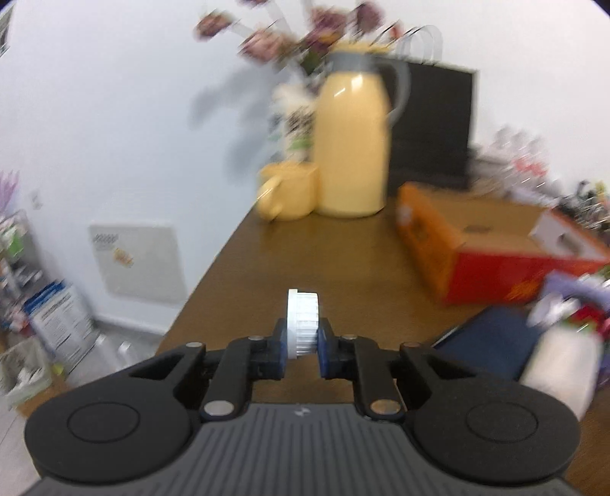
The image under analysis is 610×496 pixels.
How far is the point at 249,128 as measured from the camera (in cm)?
68.7

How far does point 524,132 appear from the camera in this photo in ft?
1.885

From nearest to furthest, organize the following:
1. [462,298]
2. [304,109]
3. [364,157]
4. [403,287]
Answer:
[462,298]
[403,287]
[364,157]
[304,109]

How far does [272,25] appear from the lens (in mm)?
548

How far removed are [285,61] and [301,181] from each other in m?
0.262

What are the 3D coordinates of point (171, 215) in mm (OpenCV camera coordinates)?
(-418, -123, 830)

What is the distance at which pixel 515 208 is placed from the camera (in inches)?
16.84

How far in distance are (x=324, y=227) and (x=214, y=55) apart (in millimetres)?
575

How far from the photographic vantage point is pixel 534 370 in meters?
0.143

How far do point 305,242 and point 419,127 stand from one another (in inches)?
15.25

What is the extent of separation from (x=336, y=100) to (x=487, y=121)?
1.613 feet

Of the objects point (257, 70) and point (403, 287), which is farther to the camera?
point (257, 70)

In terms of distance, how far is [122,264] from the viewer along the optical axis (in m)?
0.942

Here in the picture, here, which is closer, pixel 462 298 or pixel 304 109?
pixel 462 298

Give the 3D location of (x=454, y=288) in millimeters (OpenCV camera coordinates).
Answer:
(154, 34, 260)

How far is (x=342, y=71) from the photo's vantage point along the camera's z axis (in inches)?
16.02

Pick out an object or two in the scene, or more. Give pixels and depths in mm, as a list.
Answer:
- brown wooden table [343, 260]: 365 mm
- round white ribbed plastic lid [302, 324]: 132 mm
- open red cardboard box [507, 263]: 239 mm

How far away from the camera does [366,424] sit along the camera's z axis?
0.177ft
